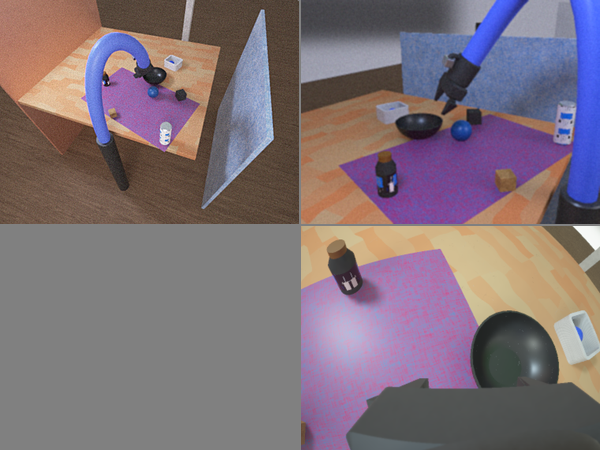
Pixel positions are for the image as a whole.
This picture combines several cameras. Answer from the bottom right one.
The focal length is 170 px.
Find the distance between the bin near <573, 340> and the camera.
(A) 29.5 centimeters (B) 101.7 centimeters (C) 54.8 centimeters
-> A
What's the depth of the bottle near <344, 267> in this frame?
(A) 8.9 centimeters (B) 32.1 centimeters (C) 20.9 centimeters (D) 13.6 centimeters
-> C
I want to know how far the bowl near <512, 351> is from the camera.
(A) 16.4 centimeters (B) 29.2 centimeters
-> B
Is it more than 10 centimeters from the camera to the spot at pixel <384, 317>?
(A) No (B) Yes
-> B
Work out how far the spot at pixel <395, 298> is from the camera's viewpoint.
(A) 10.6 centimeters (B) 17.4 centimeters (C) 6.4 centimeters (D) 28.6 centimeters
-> D
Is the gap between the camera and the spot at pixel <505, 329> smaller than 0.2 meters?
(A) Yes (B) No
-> B
